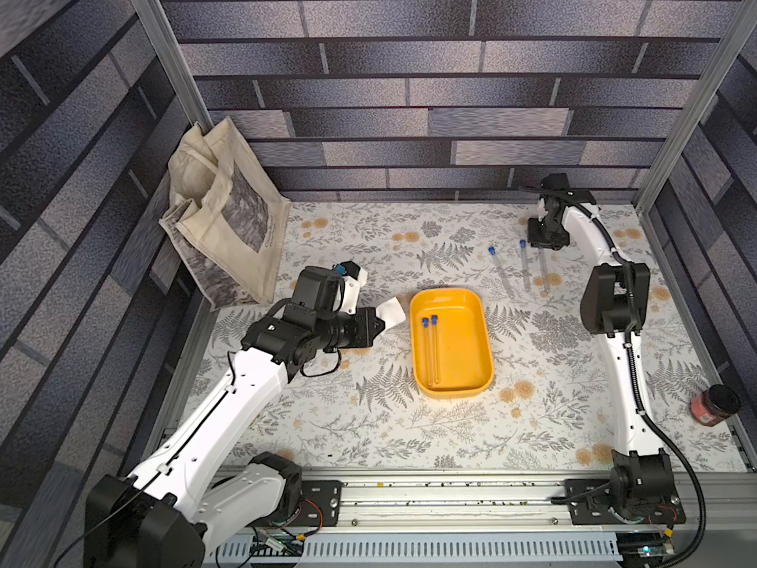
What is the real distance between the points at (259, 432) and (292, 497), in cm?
21.1
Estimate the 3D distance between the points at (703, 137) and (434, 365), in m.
0.84
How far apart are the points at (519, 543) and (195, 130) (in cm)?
109.0
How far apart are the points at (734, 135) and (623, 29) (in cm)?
32.8
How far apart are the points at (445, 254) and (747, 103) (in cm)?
73.5
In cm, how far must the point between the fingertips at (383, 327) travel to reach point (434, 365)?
18.9
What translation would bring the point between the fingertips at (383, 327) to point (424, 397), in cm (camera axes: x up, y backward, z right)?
-16.3, -8.1, 7.7
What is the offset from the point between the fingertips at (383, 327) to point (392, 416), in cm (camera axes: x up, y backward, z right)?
-19.4, -6.2, 1.2
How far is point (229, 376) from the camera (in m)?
0.50
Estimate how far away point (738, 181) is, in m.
0.89
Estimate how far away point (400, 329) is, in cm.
97.9
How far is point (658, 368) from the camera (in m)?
0.92
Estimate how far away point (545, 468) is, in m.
0.80
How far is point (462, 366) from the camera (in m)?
0.92
